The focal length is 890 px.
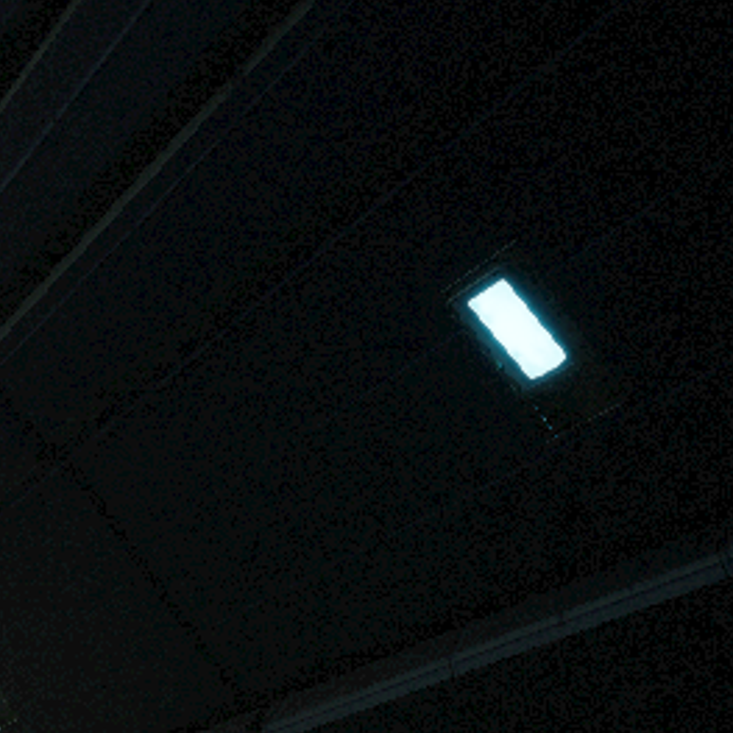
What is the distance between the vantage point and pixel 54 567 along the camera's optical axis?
6.23 metres

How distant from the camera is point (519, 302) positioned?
14.6 ft

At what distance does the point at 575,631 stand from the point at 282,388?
1.98m

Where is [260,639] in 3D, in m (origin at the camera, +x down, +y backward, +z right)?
(1.80, -5.72, -0.71)

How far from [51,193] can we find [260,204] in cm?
135

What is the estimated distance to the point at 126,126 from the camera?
4.75 metres

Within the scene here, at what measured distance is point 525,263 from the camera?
14.7ft

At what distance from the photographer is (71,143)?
490 cm

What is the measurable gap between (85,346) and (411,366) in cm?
198

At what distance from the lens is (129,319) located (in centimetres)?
510

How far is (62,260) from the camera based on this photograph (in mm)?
5241

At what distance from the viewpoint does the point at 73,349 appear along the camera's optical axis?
5305 mm

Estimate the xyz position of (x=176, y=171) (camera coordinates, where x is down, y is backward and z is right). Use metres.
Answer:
(-1.03, -4.72, -1.02)

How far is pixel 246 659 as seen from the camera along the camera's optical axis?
19.1ft

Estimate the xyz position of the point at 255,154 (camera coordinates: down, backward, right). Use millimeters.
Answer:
(-1048, -4555, -588)
